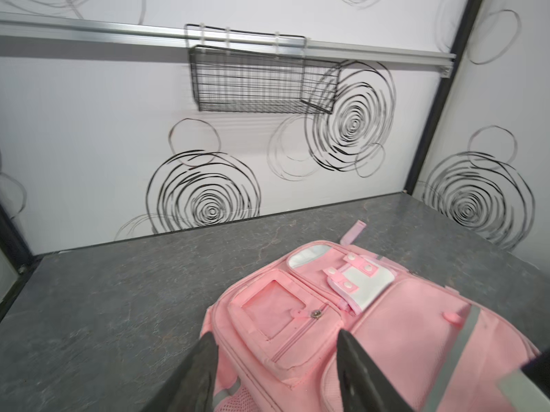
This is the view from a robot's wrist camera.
(1) Which one is more in the foreground, the point at x=406, y=20 or the point at x=343, y=284?
Solution: The point at x=343, y=284.
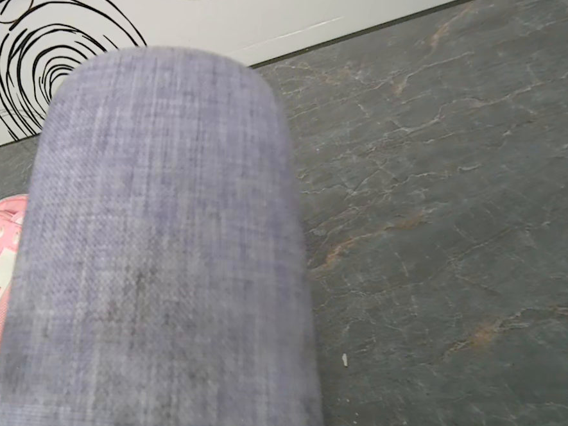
(2) Which one is more in the foreground, the point at x=337, y=269 or the point at x=76, y=210?
Solution: The point at x=76, y=210.
